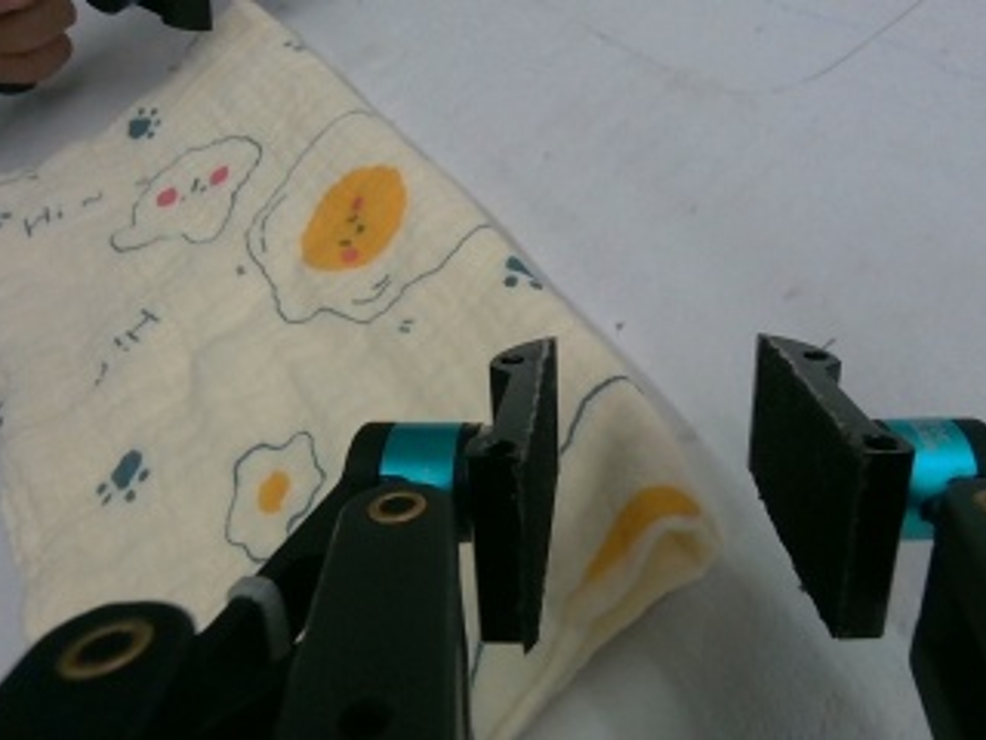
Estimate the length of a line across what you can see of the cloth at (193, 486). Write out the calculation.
Physical size ≈ 14.8 cm
Endpoints: (29, 629), (496, 226)
Size in pixels = √((496 - 29)² + (629 - 226)²) = 617 px
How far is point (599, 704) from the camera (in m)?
0.111
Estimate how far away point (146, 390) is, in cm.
18.8
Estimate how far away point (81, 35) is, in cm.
35.0
